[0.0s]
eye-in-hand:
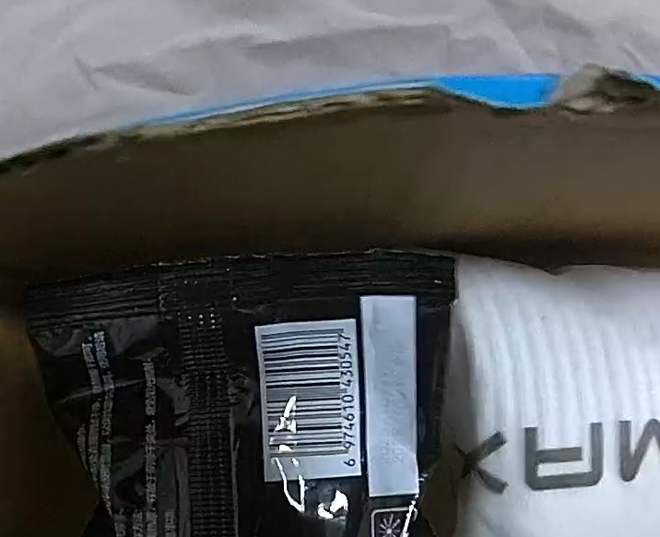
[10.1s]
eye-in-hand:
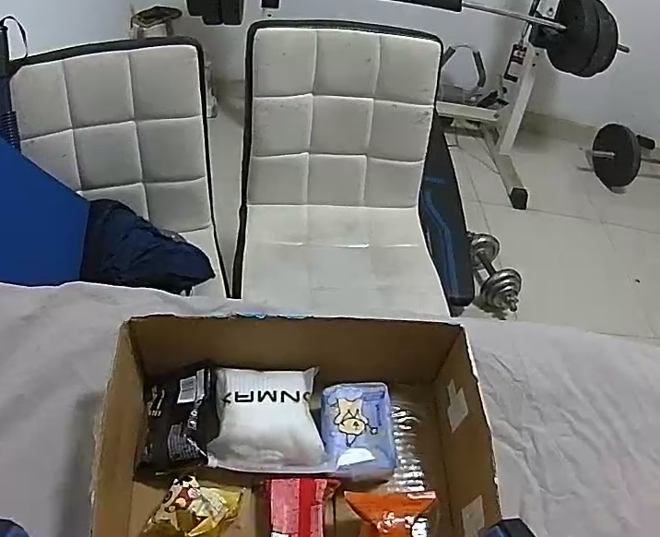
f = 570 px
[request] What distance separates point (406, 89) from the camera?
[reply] around 45.8 in
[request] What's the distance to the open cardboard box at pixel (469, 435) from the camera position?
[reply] around 20.6 in
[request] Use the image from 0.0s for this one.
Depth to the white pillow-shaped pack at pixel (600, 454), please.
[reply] around 4.2 in
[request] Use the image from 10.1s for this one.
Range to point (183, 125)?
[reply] around 41.9 in
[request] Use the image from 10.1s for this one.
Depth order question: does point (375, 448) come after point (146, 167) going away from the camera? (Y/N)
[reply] N
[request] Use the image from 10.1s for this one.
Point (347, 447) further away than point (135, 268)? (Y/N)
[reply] N
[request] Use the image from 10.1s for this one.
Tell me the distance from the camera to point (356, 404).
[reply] around 22.5 in
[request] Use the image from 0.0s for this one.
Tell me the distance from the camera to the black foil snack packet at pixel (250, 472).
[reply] around 3.5 in
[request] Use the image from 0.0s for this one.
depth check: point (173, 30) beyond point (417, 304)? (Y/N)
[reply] Y
